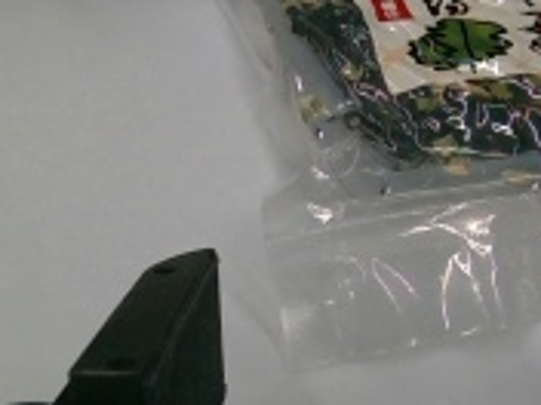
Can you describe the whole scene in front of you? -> A clear plastic bag filled with dark, flaky contents lies at the upper right on a plain pale grey surface, with a label showing a green leafy drawing and a red mark. A black gripper finger reaches in from the bottom left. The rest of the surface in view looks empty.
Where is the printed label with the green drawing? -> On the clear plastic bag
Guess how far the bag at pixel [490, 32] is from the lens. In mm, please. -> 219 millimetres
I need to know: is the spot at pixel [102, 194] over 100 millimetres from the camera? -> Yes
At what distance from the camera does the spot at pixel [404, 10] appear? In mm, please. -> 228 millimetres
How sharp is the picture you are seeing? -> It is low in resolution and somewhat blurry, with fine details hard to make out.
